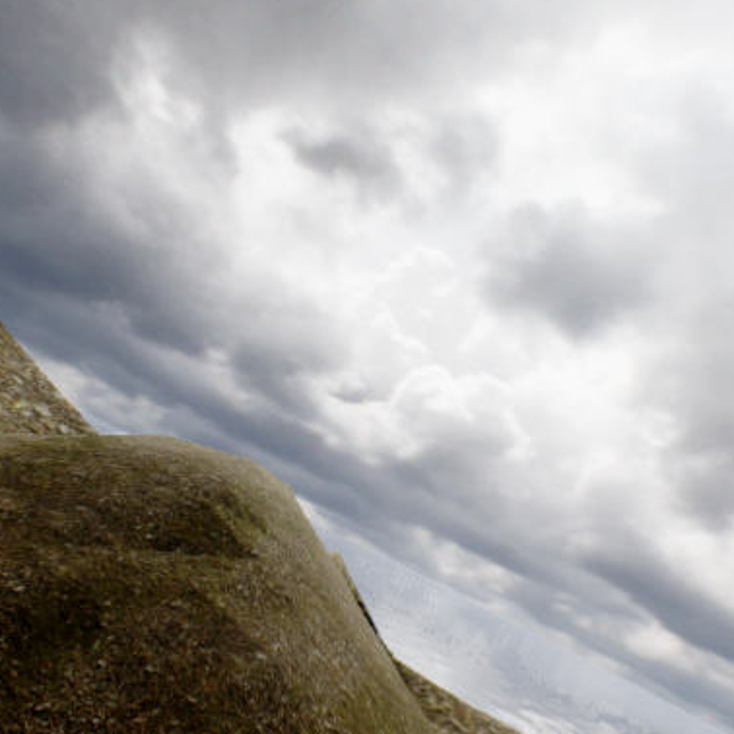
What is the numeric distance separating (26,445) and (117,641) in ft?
14.5

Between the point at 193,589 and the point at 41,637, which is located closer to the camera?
the point at 41,637

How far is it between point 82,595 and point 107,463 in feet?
9.56

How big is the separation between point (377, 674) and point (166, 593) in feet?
11.0

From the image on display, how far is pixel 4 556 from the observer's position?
6515 millimetres

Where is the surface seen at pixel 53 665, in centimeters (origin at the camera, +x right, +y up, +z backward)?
(-296, -282, -556)

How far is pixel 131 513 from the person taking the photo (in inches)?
310

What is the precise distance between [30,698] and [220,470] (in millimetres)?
4739

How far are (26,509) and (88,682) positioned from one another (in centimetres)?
277

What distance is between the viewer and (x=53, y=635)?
5830mm

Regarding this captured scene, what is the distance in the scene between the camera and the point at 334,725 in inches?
263

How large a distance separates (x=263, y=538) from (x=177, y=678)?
287cm

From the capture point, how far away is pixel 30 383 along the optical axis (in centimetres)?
3655

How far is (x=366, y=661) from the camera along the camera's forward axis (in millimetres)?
8394

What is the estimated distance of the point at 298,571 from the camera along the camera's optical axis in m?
8.64

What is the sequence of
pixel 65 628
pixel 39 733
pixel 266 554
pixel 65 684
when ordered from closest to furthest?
1. pixel 39 733
2. pixel 65 684
3. pixel 65 628
4. pixel 266 554

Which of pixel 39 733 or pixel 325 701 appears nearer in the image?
pixel 39 733

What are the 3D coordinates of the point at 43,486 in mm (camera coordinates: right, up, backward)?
(-4371, -1624, -7978)

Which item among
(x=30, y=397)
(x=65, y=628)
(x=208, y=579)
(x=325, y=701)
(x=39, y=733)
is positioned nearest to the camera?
(x=39, y=733)

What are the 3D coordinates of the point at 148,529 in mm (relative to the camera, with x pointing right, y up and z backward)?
(-2840, -2108, -7758)

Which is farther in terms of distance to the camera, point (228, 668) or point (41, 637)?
point (228, 668)

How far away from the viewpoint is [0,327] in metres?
40.6

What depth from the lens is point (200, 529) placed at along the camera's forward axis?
8.18 meters
